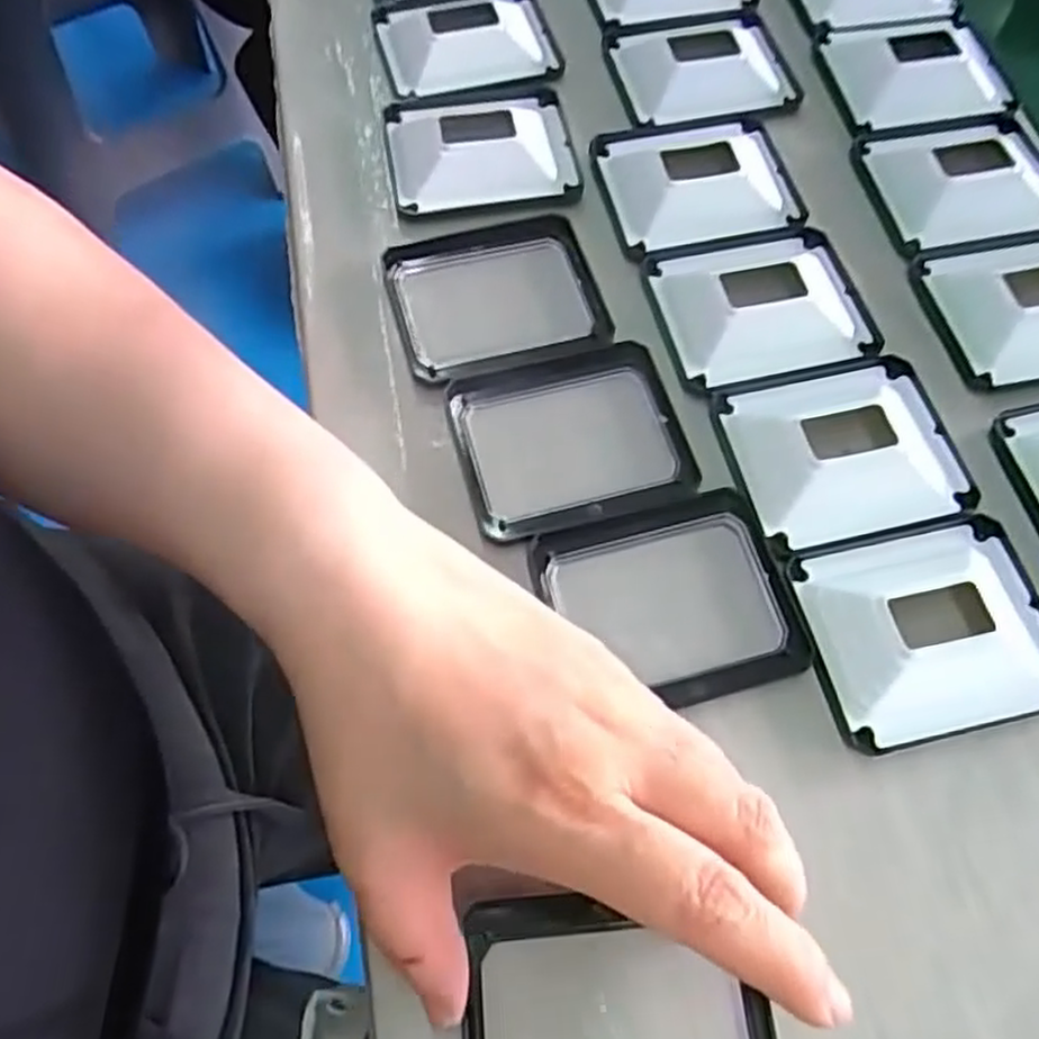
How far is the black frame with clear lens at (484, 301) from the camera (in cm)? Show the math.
Endpoints: (397, 321), (591, 276)
True size ≈ 8.0 cm
Size in the image = √((591 - 397)² + (321 - 276)²) = 199 px
Focal length ≈ 840 px
Depth = focal length × true size / size in the image = 840 × 8.0 / 199 = 33.8 cm
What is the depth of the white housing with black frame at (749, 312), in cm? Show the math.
Endpoints: (664, 331), (853, 290)
True size ≈ 7.6 cm
Size in the image = √((853 - 664)² + (331 - 290)²) = 193 px
Depth = focal length × true size / size in the image = 840 × 7.6 / 193 = 33.1 cm
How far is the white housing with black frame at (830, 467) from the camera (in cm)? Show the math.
Endpoints: (739, 478), (944, 431)
True size ≈ 7.5 cm
Size in the image = √((944 - 739)² + (478 - 431)²) = 210 px
Depth = focal length × true size / size in the image = 840 × 7.5 / 210 = 30.0 cm
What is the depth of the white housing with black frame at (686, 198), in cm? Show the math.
Endpoints: (606, 198), (780, 163)
True size ≈ 7.6 cm
Size in the image = √((780 - 606)² + (198 - 163)²) = 177 px
Depth = focal length × true size / size in the image = 840 × 7.6 / 177 = 36.1 cm
